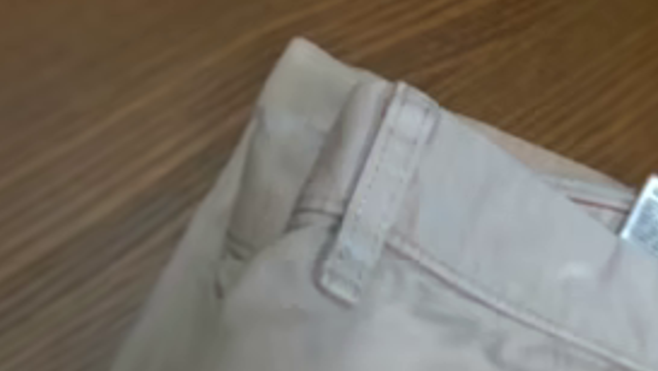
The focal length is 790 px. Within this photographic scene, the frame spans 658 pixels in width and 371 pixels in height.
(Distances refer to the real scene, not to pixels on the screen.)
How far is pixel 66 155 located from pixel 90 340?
55 mm

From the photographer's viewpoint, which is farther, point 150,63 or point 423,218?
point 150,63

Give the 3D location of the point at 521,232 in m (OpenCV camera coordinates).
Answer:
(0.050, 0.012, 0.197)

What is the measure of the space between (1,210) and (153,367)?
62mm

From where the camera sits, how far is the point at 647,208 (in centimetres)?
22.7

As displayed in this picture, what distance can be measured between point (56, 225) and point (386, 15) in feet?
0.41

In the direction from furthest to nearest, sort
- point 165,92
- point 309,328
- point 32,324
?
point 165,92, point 32,324, point 309,328

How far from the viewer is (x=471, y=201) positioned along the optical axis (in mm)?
192

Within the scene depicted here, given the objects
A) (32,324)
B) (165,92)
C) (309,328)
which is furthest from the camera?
(165,92)

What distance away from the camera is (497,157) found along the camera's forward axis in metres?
0.19

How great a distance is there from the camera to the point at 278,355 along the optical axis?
0.576 feet

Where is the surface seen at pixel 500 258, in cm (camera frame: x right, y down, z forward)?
(4.3, 1.9, 19.4)

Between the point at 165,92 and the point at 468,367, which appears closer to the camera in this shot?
the point at 468,367

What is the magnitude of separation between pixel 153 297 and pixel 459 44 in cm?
13.1

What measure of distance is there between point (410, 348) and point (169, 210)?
3.42 inches

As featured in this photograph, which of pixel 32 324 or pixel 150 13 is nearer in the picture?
pixel 32 324

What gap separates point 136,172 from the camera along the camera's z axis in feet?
0.78

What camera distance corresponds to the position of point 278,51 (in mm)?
258

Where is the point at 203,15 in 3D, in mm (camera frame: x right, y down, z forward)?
(-39, -54, 260)

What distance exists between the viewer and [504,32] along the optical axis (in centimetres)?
27.3

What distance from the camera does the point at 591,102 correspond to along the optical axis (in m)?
0.27

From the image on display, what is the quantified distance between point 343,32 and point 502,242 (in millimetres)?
103

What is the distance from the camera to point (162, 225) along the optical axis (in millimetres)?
232
